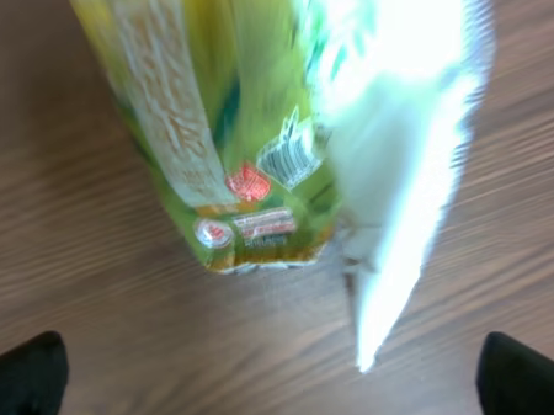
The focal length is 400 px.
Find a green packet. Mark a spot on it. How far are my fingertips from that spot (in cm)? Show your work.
Where the fingertips would meet: pixel (261, 354), depth ~ 9.5 cm
Green packet: pixel (198, 49), depth ~ 11.4 cm
Ahead = object depth - fingertip depth = 11.4 - 9.5 = 1.9 cm
Right of the fingertips ~ -1.8 cm
Down from the fingertips ~ -8.0 cm
Distance = sqrt(ahead**2 + right**2 + down**2) = sqrt(1.9**2 + (-1.8)**2 + (-8.0)**2) = 8.4 cm
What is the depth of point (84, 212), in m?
0.187
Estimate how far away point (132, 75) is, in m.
0.120
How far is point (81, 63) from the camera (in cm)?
15.5
